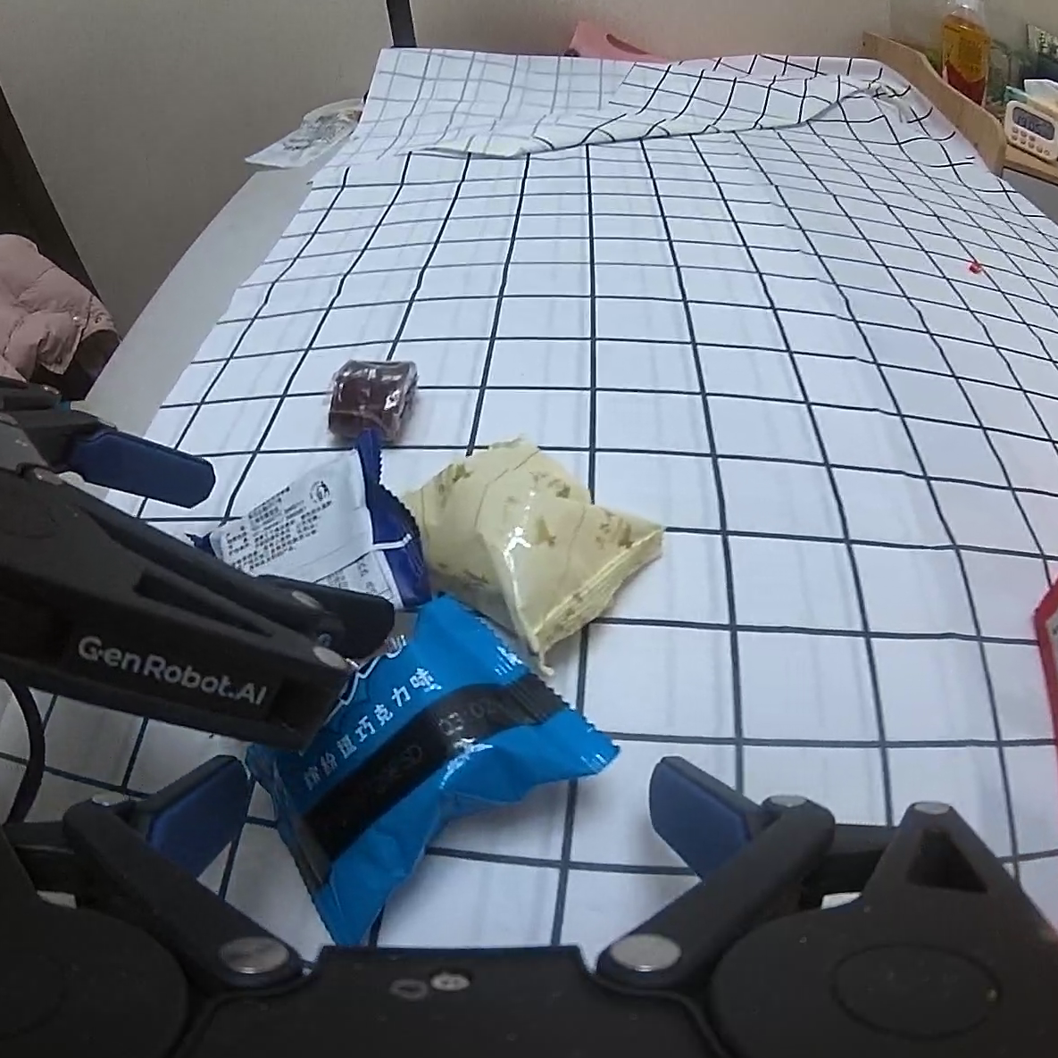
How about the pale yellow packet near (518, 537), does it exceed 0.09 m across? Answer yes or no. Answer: no
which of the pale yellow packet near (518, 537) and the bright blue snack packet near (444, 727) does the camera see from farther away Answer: the pale yellow packet
